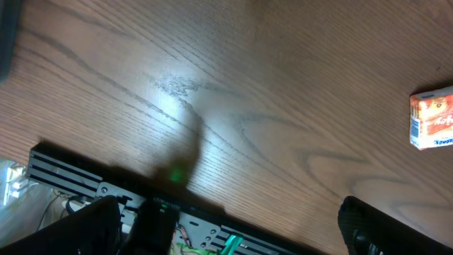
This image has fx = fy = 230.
Along the gripper's pointing direction, how far is the fingertip plane from the orange pack?
=> About 19 cm, forward only.
Could you work out how far sideways the hand needs to shift to line up with the orange pack?
=> It comes to 25 cm right.
